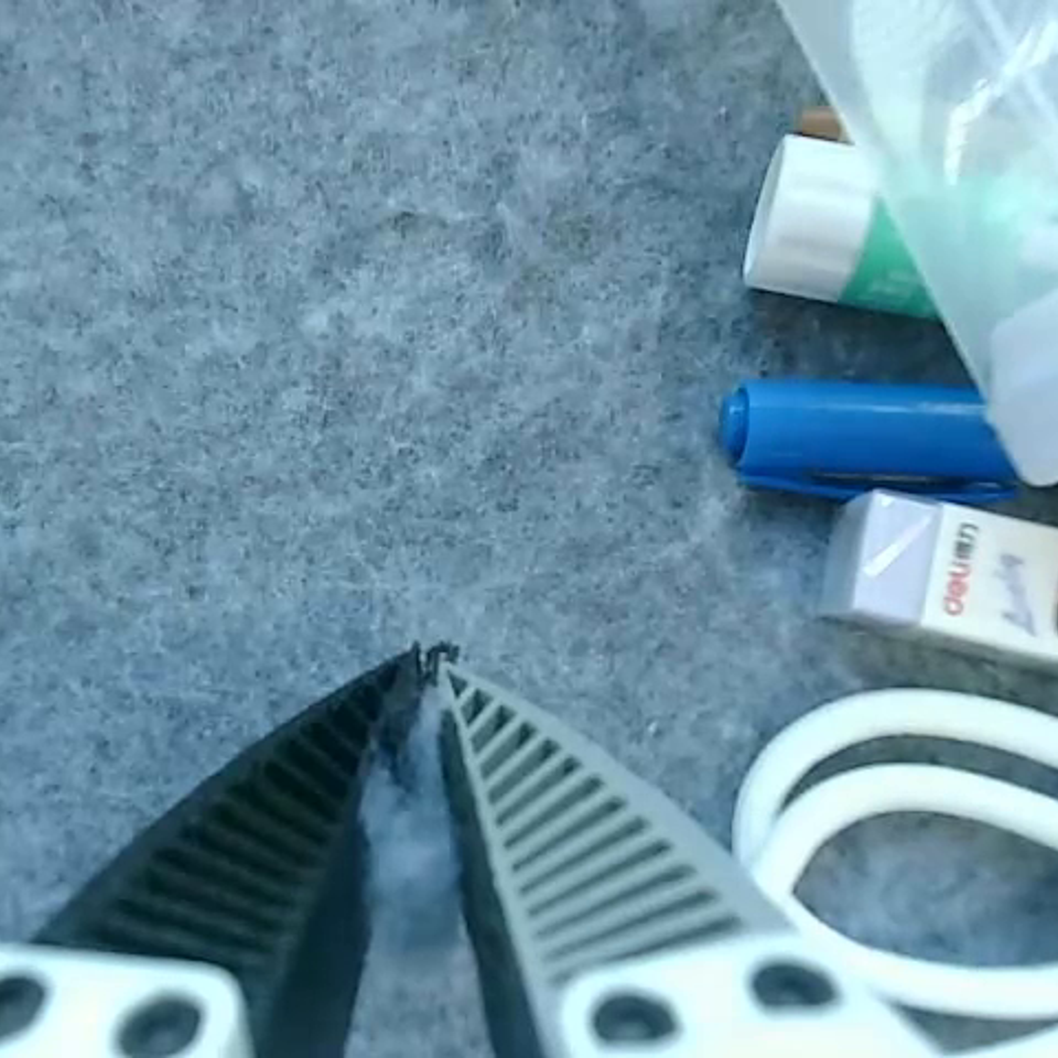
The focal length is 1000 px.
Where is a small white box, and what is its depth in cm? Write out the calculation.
Location: (1006, 598)
Endpoints: (984, 648), (1013, 519)
Apparent size = sqrt((1013 - 984)^2 + (648 - 519)^2) = 132 px
Actual size: about 1.6 cm
Distance from the camera = focal length * actual size / apparent size = 1000 * 1.6 / 132 = 12.1 cm
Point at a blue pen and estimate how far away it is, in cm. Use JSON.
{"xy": [867, 437], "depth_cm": 13.0}
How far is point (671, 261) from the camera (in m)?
0.142
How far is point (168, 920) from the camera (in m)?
0.082
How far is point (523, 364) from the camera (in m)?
0.140
